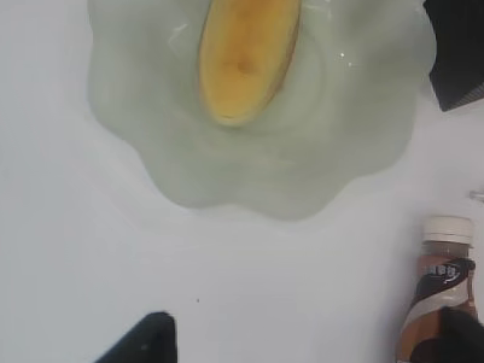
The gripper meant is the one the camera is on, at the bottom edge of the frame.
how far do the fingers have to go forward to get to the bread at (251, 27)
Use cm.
26.9 cm

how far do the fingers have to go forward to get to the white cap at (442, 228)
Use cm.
25.0 cm

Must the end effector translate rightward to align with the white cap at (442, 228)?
yes

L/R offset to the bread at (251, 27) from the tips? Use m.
left: 0.031 m

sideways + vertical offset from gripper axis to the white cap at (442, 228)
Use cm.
right: 9.0 cm; down: 8.3 cm

